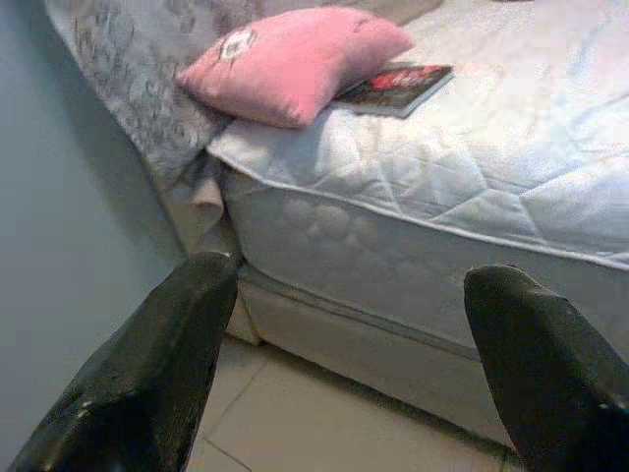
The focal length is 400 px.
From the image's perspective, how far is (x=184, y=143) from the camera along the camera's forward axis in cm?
66.3

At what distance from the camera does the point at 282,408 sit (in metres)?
0.86

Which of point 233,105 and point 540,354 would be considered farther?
point 233,105

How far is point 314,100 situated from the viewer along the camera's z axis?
0.60 meters

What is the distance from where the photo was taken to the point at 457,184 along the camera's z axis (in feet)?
1.54

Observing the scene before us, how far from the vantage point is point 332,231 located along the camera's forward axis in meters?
0.60

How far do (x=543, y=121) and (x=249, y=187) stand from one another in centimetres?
43.4

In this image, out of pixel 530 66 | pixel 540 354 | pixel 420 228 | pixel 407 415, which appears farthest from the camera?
pixel 407 415

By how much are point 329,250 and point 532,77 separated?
15.58 inches

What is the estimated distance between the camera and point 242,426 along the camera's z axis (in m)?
0.85

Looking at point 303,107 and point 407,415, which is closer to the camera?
point 303,107

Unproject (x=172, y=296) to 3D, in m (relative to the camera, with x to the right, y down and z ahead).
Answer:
(-0.027, 0.011, 0.074)

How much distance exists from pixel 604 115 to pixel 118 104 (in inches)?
25.80

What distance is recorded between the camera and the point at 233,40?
63.3cm

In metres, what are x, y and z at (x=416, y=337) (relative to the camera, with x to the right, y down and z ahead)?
(0.155, 0.157, 0.625)

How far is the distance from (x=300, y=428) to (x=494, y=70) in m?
0.76

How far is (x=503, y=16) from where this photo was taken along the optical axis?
93.8 cm

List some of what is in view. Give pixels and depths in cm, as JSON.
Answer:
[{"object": "pale tiled floor", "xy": [324, 423], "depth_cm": 81.8}, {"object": "white quilted bed", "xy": [472, 187], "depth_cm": 46.1}, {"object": "soft pink pillow", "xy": [294, 61], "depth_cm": 58.5}, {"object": "dark red cover", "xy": [398, 87], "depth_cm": 63.3}]
